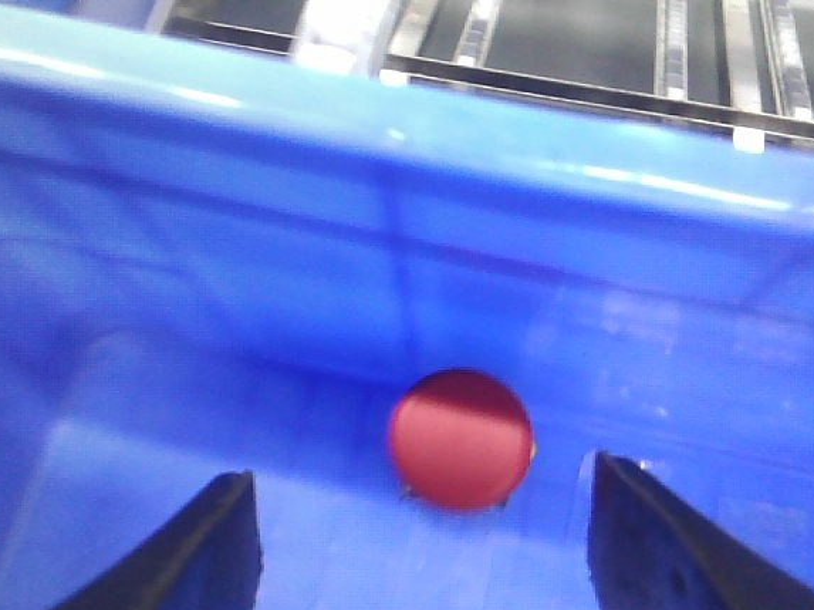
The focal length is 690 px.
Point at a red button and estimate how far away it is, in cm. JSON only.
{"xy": [460, 430], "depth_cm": 17.9}
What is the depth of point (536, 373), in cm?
20.2
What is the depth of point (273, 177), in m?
0.128
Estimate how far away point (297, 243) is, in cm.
15.4
